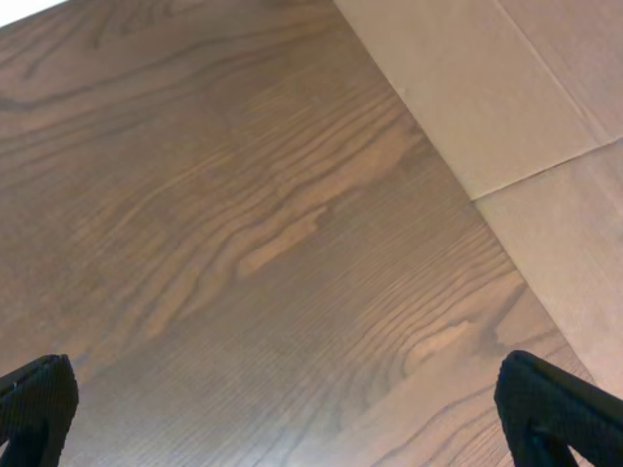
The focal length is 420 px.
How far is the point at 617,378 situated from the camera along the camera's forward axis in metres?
0.512

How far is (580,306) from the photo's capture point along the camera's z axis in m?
0.517

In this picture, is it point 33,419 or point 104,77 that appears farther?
point 104,77

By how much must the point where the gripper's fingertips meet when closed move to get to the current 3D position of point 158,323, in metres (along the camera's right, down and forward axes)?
(-0.139, 0.052, 0.298)

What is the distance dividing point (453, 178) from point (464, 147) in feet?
0.137

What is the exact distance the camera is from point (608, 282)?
53.3cm

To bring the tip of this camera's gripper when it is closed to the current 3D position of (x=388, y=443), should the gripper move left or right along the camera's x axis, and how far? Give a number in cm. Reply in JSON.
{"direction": "right", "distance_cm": 8.5}

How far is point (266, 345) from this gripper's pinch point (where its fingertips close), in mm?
333

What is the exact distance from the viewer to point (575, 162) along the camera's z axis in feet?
1.815

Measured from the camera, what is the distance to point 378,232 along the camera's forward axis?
0.470 meters

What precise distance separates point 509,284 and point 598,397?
461 millimetres

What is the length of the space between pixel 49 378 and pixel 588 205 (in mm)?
613

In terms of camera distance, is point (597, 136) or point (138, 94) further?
point (597, 136)

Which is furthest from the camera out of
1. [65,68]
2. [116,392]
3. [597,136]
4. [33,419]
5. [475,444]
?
[597,136]

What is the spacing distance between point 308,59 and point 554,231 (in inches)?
14.11

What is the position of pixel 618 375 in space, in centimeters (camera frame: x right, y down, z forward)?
(35.3, 16.4, 51.3)

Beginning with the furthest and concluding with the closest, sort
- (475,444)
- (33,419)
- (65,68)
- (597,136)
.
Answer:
(597,136), (475,444), (65,68), (33,419)

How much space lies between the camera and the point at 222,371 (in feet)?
1.314

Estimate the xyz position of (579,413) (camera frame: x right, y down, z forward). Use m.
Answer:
(0.046, 0.031, 0.075)

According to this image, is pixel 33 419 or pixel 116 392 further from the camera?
pixel 116 392

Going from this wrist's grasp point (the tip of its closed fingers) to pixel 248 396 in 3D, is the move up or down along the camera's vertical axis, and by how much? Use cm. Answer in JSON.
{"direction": "down", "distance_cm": 12.3}

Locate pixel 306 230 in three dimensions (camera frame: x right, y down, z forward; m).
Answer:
(-0.006, -0.003, 0.449)

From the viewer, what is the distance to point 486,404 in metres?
0.465

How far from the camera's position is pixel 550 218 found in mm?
528

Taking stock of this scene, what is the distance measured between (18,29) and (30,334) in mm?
310

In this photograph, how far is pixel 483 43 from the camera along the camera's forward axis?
0.552m

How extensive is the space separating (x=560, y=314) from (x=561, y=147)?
0.685 ft
